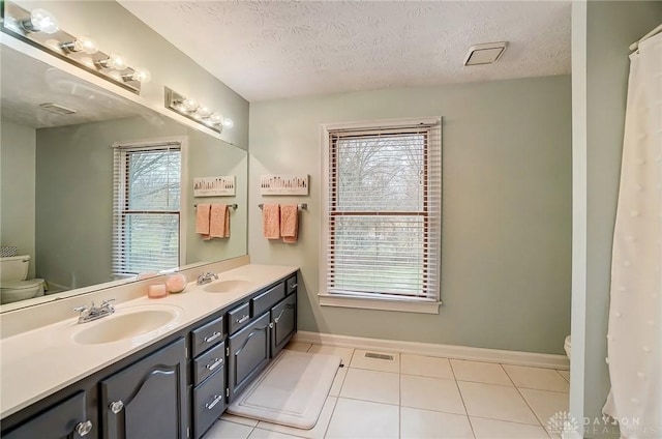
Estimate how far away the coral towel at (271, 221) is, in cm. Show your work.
Opposite edges: (270, 203), (271, 240)
True size ≈ 35.8 cm
Size in the image = √((271 − 270)² + (240 − 203)²) = 37 px
Focal length ≈ 270 px
Depth = focal length × true size ÷ size in the image = 270 × 35.8 ÷ 37 = 261.2 cm
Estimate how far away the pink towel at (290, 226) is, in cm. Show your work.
Opposite edges: (289, 204), (289, 243)
True size ≈ 37.3 cm
Size in the image = 243 − 204 = 39 px
Depth = focal length × true size ÷ size in the image = 270 × 37.3 ÷ 39 = 258.2 cm
